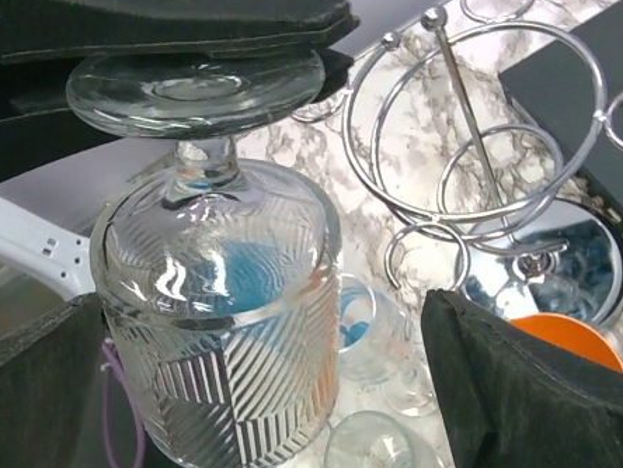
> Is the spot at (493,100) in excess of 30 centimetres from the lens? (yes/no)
Yes
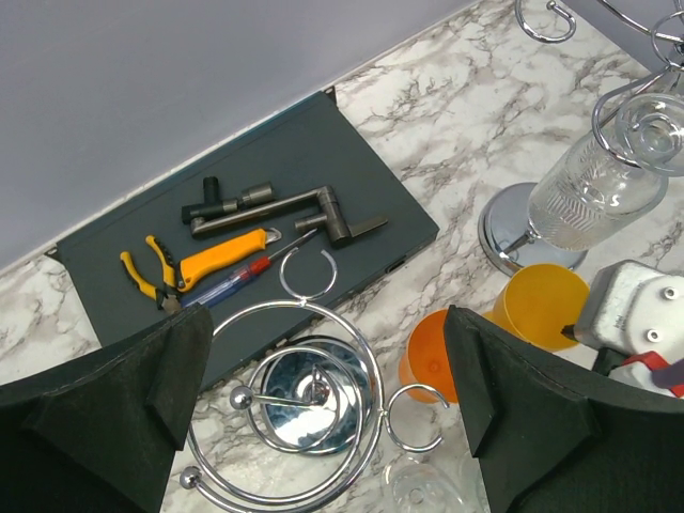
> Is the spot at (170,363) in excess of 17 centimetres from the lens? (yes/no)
No
